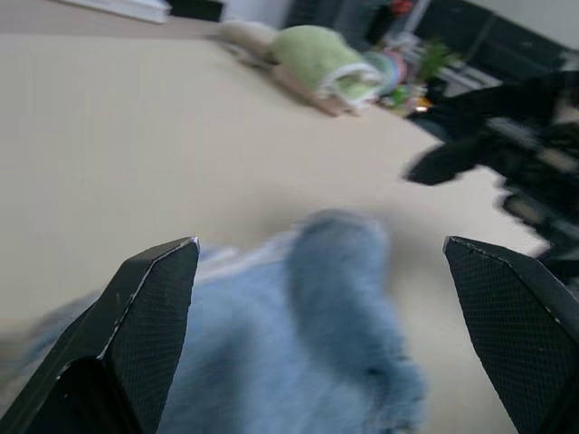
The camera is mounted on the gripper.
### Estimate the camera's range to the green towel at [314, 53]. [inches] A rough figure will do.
19 in

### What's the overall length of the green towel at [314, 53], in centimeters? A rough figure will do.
15 cm

